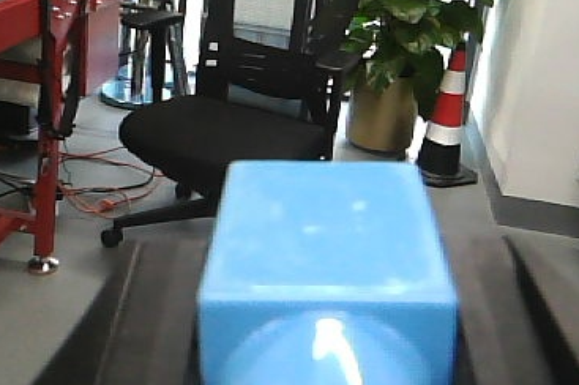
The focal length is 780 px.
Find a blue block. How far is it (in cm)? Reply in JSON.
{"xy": [328, 297], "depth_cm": 8.3}
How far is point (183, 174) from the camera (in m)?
1.893
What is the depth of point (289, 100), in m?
2.281
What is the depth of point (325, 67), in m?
1.903
